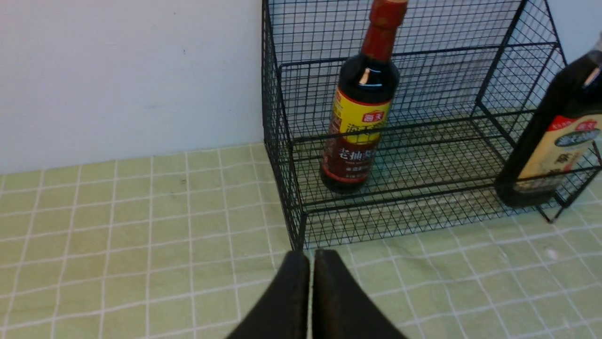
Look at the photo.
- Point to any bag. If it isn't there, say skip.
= skip
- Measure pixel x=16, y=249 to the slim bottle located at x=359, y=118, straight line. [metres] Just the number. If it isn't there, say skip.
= 0.413
